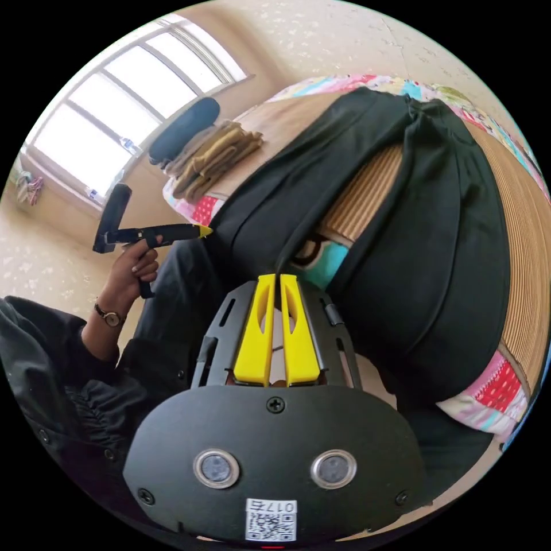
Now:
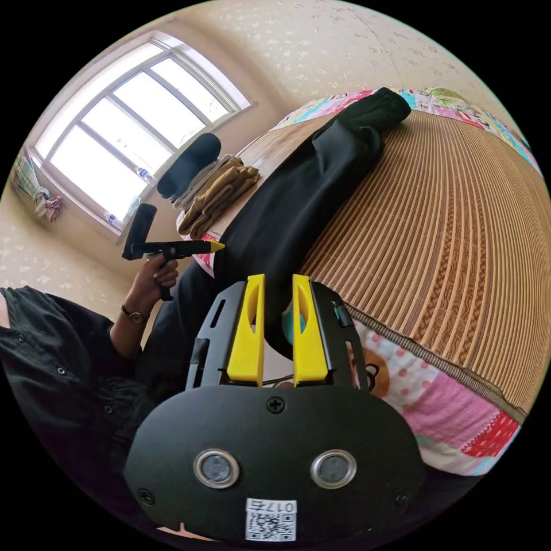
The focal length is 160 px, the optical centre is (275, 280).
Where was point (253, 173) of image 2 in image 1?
[258, 137]
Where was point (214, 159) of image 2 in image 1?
[211, 124]
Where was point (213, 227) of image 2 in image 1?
[212, 188]
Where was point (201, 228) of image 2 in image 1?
[199, 191]
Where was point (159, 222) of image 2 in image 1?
[144, 195]
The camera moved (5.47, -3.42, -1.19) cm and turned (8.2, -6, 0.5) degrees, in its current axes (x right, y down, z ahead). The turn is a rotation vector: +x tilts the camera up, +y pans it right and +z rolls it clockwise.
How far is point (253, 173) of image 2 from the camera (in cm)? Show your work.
Same point in image 1: (258, 137)
Lens distortion: too large to triangulate
Depth ≈ 45.3 cm
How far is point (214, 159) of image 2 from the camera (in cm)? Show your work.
Same point in image 1: (211, 124)
Lens distortion: too large to triangulate
Depth ≈ 56.3 cm
